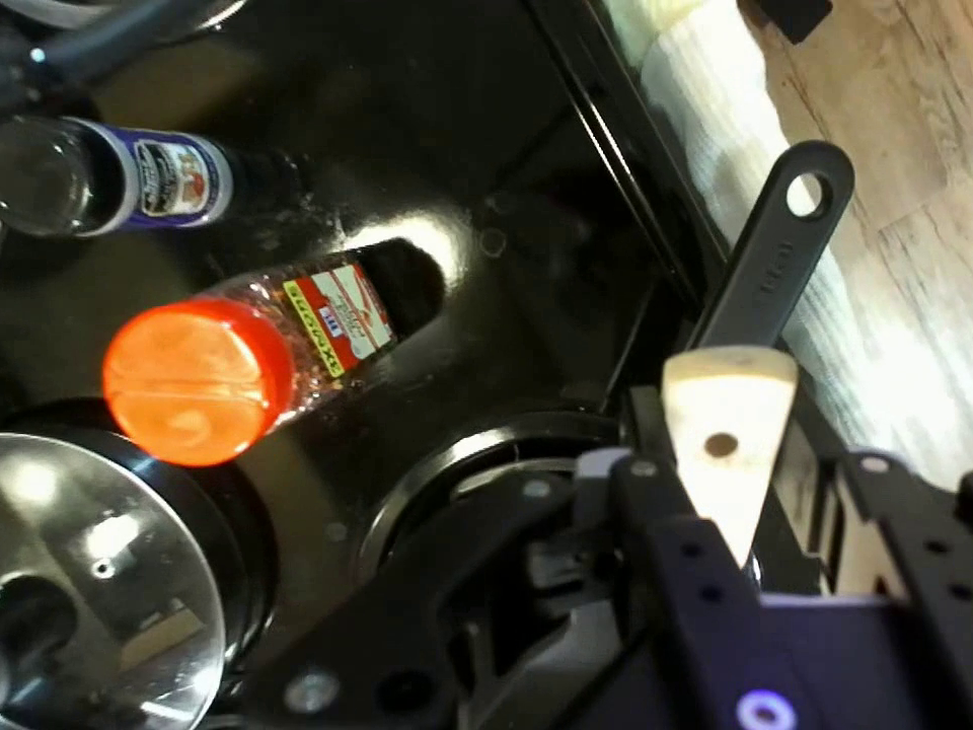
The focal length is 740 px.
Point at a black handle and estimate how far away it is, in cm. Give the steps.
Pixel: (769, 263)
Opposite edges: (740, 236), (813, 272)
Span in the image = sqrt((813 - 740)**2 + (272 - 236)**2) = 81 px
Physical span ~ 3.1 cm
Distance from the camera = focal length * physical span / span in the image = 740 * 3.1 / 81 = 28.3 cm
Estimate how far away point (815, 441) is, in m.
0.14
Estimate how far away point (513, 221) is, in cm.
38.3
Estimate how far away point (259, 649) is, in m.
0.45
